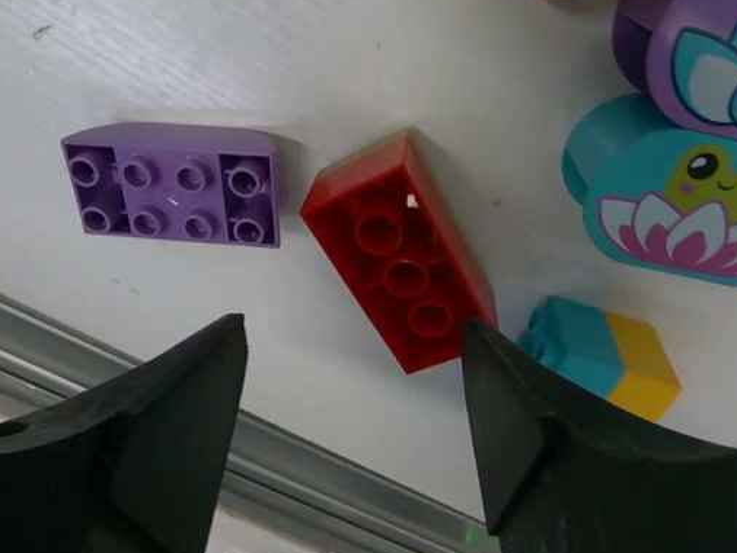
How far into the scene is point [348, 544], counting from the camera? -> About 0.292 m
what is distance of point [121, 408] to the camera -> About 0.087 m
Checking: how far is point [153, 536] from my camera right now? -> About 0.092 m
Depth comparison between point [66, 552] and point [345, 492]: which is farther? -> Point [345, 492]
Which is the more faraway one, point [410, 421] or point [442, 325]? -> Point [410, 421]
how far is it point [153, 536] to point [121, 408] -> About 0.022 m
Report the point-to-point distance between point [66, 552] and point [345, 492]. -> About 0.217 m
